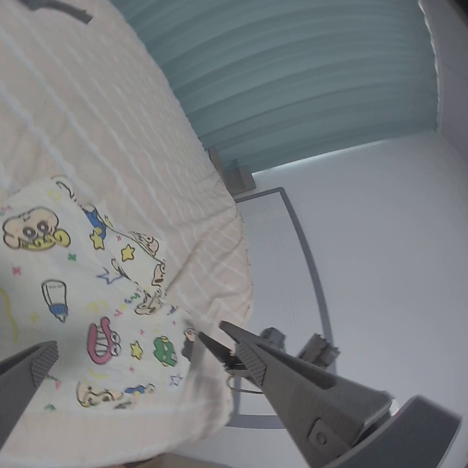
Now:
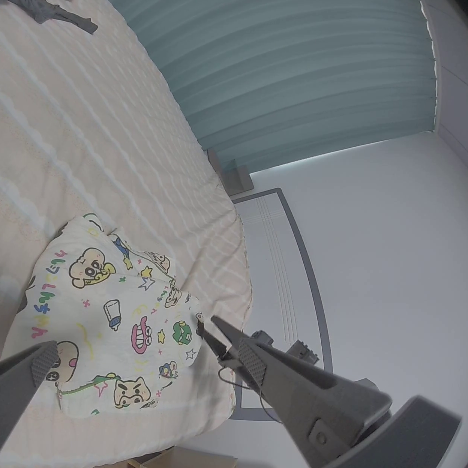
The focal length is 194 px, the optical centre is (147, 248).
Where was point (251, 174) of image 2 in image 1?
[253, 174]
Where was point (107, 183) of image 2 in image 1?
[89, 155]
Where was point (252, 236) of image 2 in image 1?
[254, 235]
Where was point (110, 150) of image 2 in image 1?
[96, 126]
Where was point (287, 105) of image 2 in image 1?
[289, 103]
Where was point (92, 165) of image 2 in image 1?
[73, 136]
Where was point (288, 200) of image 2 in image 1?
[291, 199]
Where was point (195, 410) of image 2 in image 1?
[186, 415]
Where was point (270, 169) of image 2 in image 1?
[273, 169]
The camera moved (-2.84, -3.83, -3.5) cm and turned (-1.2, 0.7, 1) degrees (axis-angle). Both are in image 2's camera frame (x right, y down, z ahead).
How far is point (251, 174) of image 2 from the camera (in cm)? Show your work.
Same point in image 1: (253, 174)
Lens distortion: too large to triangulate
Estimated depth: about 157.5 cm
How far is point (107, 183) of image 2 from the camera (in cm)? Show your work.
Same point in image 1: (89, 155)
Lens distortion: too large to triangulate
Estimated depth: about 29.8 cm
